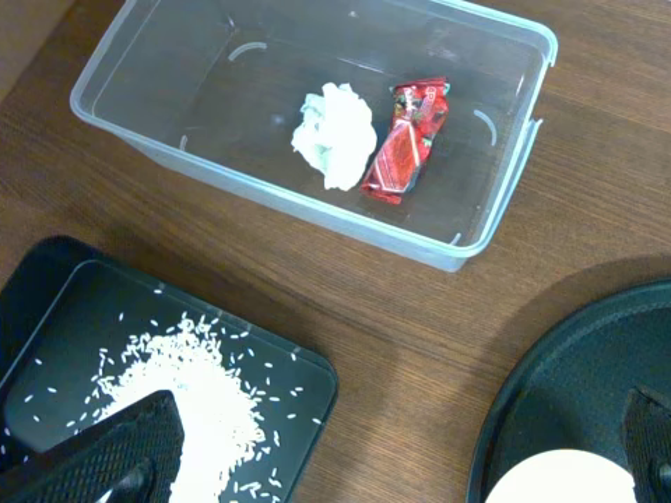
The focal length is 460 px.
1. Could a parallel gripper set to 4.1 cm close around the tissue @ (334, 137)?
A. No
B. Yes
A. No
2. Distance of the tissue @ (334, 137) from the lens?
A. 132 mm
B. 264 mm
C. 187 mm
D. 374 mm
D. 374 mm
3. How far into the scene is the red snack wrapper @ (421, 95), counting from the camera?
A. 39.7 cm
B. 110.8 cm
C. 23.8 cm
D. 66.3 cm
A. 39.7 cm
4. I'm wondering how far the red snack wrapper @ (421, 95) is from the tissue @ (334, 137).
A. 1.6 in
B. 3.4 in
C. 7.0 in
B. 3.4 in
